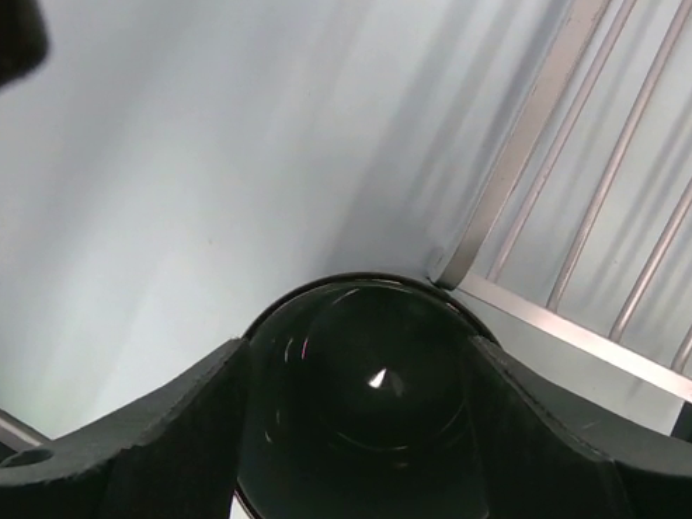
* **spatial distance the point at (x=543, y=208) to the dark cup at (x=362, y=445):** 12.2cm
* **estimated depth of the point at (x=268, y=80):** 24.4cm
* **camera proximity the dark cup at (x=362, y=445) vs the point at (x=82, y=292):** the dark cup at (x=362, y=445)
